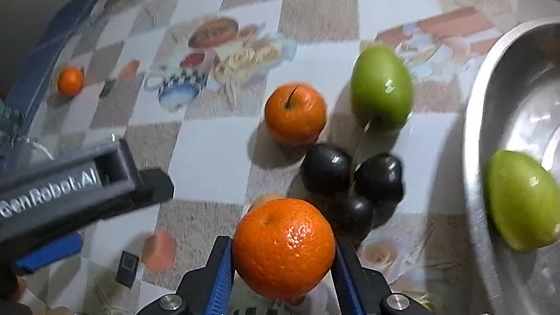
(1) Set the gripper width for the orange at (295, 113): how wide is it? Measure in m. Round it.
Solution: The orange at (295, 113): about 0.04 m.
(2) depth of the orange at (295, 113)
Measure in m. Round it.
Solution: 0.17 m from the camera.
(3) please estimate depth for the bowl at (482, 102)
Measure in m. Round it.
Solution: Estimated at 0.13 m.
